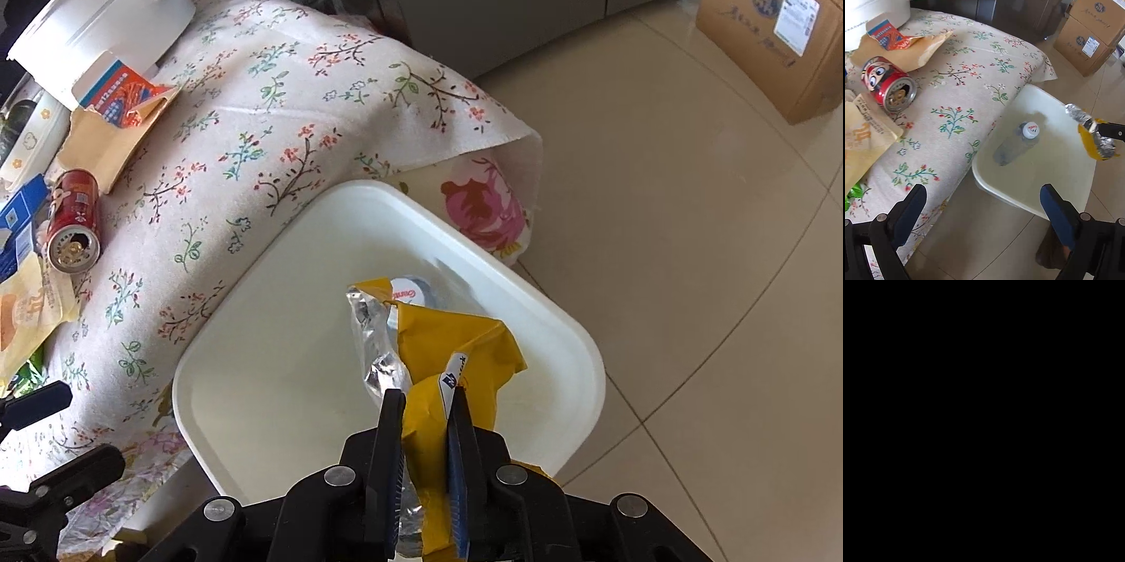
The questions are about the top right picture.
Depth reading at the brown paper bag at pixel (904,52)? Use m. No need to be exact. 0.23 metres.
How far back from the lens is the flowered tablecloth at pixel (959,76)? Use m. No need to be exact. 0.22 metres.
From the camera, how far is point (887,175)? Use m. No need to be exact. 0.15 metres.
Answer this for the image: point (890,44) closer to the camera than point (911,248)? No.
